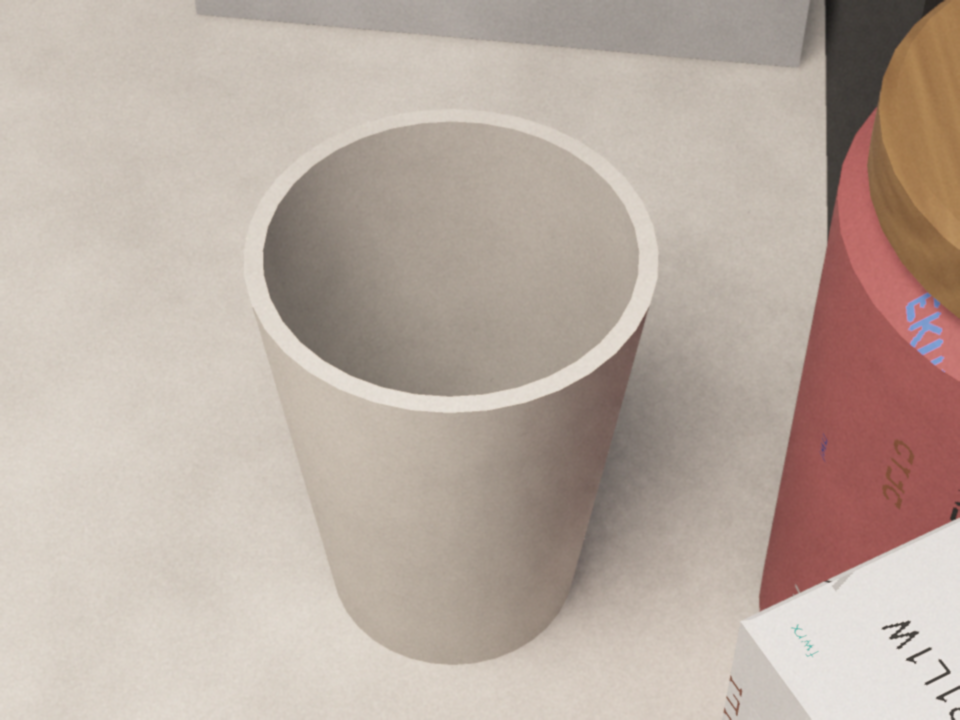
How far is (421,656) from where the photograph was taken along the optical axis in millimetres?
372

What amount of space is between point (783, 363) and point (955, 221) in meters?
0.155

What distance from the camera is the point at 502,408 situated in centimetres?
30.3

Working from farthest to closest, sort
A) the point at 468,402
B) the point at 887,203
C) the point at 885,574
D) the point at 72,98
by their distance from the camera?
the point at 72,98
the point at 468,402
the point at 887,203
the point at 885,574

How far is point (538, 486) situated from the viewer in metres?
0.327

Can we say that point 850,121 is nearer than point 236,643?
No

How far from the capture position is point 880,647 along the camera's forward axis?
0.206 metres

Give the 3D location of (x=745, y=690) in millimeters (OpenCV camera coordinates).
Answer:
(28, 35, 215)

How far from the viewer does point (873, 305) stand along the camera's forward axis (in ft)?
0.931

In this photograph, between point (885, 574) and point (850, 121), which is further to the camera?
point (850, 121)

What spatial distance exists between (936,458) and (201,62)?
9.69 inches

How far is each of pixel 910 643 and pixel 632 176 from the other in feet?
0.850

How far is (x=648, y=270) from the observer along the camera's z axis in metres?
0.320

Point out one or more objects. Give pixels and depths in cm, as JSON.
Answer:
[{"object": "cup", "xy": [451, 310], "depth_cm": 37.1}]

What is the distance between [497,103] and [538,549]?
155mm

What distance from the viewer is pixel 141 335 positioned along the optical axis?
42.5 centimetres

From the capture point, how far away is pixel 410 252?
1.181ft

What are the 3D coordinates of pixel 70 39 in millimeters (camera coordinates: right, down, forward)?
(-97, -76, 484)
